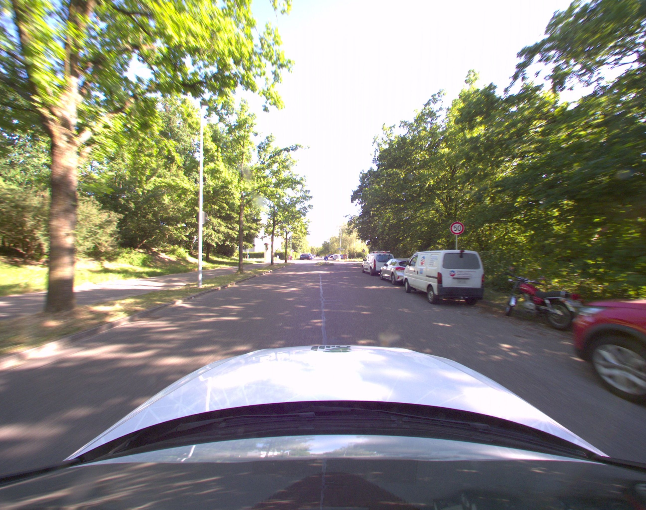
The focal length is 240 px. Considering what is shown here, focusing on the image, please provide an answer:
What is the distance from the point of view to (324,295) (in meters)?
9.27

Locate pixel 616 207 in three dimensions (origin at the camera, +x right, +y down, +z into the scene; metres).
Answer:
(6.94, -1.09, 5.80)

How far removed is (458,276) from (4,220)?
18.1 metres

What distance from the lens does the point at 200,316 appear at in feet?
21.1

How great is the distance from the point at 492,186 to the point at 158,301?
11055mm

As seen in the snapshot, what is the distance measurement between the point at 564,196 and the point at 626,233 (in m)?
1.53

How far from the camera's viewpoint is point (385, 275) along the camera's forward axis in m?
12.8

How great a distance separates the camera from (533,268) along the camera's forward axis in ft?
27.4

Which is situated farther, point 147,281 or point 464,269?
point 147,281

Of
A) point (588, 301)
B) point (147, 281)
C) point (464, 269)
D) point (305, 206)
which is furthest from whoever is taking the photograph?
point (305, 206)

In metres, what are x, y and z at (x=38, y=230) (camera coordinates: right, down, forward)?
(-13.36, -1.04, 11.17)

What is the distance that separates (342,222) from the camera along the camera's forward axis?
7685 centimetres

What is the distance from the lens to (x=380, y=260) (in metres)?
18.4

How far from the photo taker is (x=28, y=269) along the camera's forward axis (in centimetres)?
1142

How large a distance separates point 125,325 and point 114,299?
359 cm

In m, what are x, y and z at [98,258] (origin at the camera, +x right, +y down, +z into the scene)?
(-14.52, 0.33, 15.29)

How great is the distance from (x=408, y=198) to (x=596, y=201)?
929cm

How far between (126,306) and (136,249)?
1550 cm

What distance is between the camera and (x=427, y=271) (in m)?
8.21

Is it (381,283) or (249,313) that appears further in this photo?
(381,283)

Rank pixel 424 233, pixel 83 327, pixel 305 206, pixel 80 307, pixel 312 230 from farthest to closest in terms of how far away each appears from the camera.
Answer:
pixel 312 230 > pixel 305 206 > pixel 424 233 > pixel 80 307 > pixel 83 327

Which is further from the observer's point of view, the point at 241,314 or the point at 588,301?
the point at 241,314

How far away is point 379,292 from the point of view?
10085 mm
